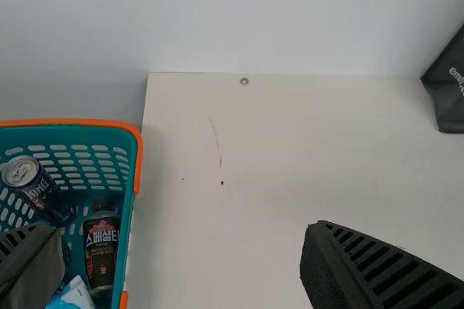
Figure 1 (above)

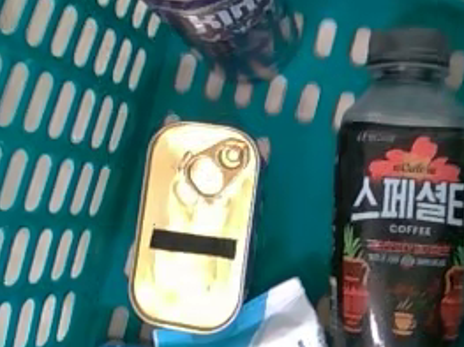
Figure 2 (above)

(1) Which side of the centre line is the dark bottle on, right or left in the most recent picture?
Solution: right
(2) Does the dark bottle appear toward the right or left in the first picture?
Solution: left
